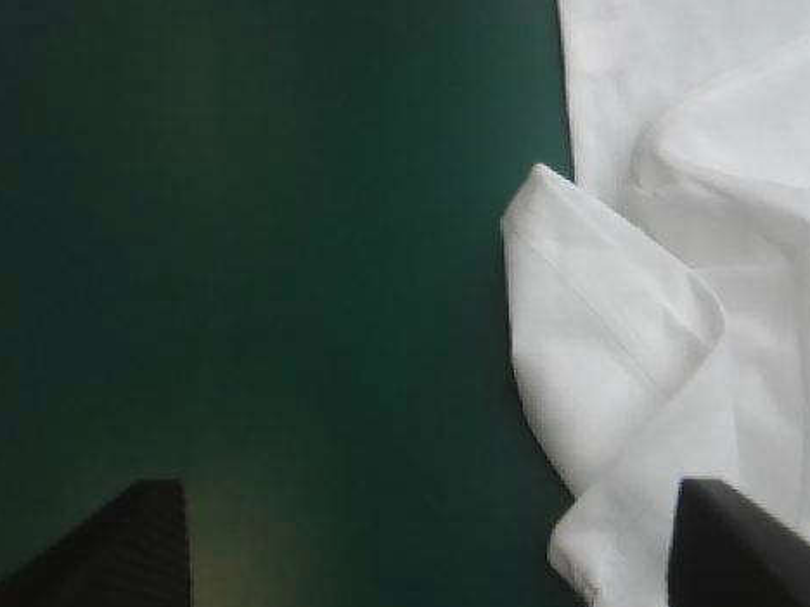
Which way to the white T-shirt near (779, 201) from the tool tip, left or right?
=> right
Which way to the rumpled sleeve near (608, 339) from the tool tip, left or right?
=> right
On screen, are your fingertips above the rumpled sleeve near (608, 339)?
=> no
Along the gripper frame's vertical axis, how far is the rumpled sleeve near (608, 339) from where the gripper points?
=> down: 4.0 centimetres
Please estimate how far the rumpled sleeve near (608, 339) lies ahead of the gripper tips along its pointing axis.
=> 16.9 centimetres
